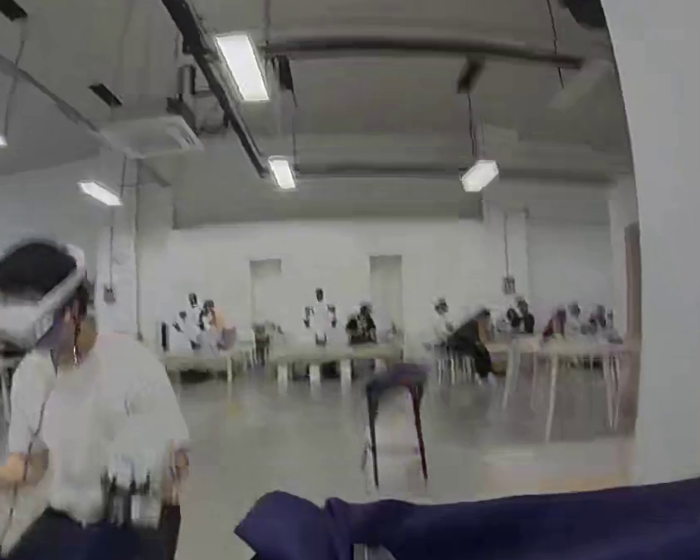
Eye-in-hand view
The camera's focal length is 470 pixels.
In three-dimensional space, how far apart are pixel 303,214 and pixel 354,474 (metres)? about 6.50 m
In three-dimensional space, how far apart are pixel 546,476 and pixel 284,99 (metres)? about 8.03 m
In three-dimensional space, how far apart are pixel 658,406 and pixel 643,476 (metres)? about 0.22 m
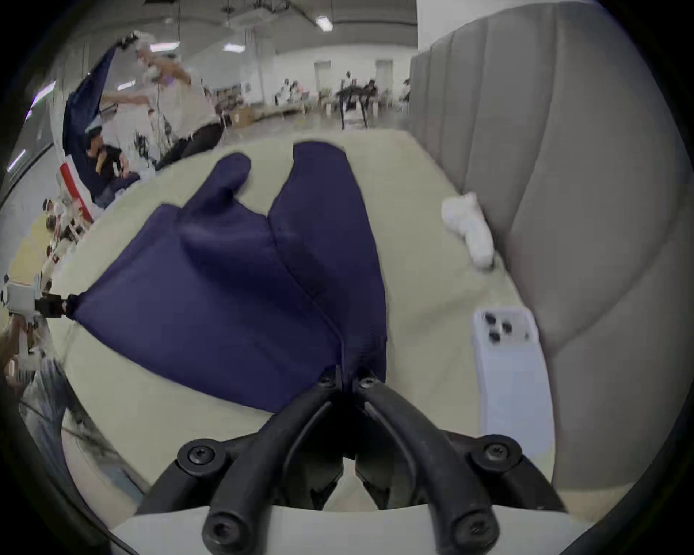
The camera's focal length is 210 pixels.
In three-dimensional space, how far apart are pixel 483,160 and pixel 271,176 (metres)? about 0.43 m
In three-dimensional space, how far apart are pixel 396,140 and pixel 332,320 (metres)? about 0.71 m
In three-dimensional space, how far apart are pixel 494,129 and pixel 241,413 (metres)? about 0.42 m
